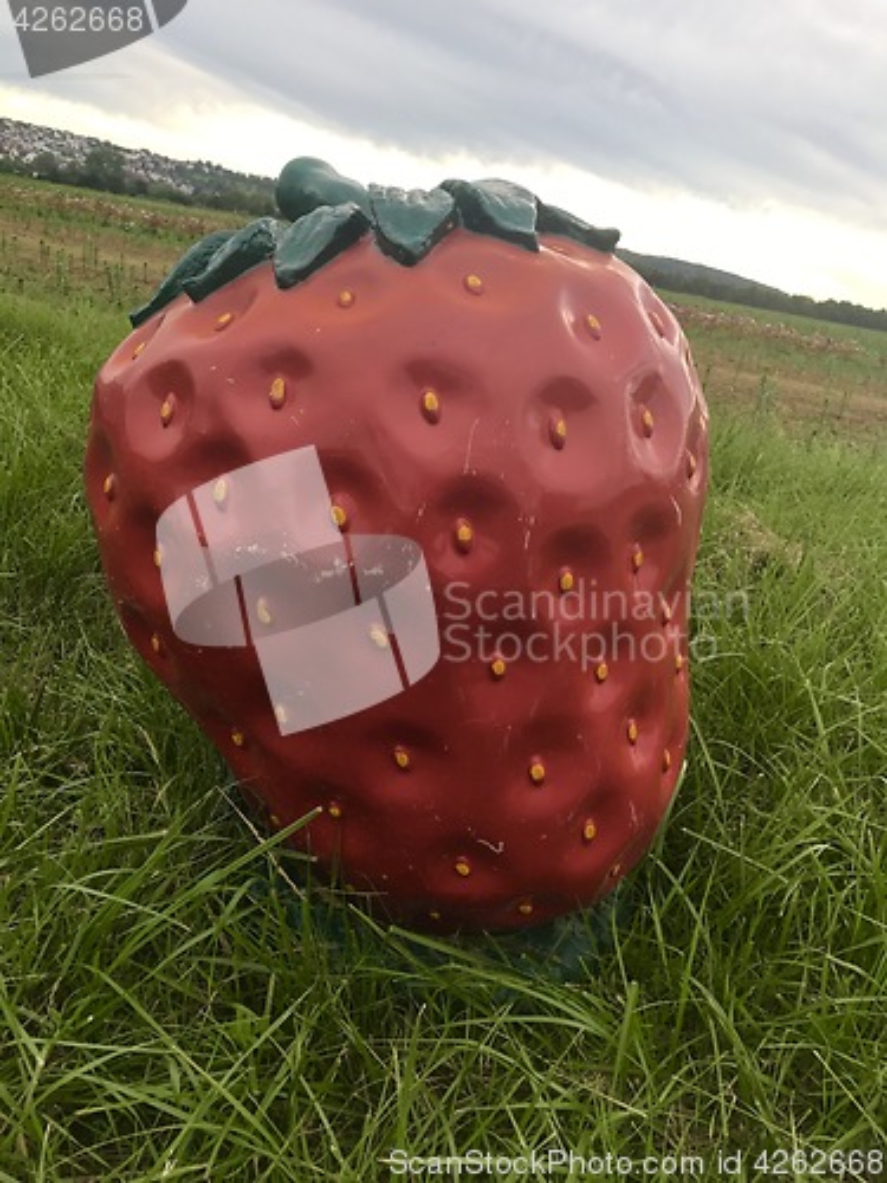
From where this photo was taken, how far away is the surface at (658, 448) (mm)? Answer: Somewhere near 2225 millimeters.
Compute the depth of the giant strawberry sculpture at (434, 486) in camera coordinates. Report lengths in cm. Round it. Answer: It's roughly 208 centimeters from the lens.
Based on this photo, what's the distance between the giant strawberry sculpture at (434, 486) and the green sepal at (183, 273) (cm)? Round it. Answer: Looks like 50 centimeters.
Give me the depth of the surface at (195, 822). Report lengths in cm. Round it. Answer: Maybe 261 centimeters.
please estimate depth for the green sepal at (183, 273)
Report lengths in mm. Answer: Estimated at 2309 millimeters.
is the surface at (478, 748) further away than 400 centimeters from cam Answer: nope
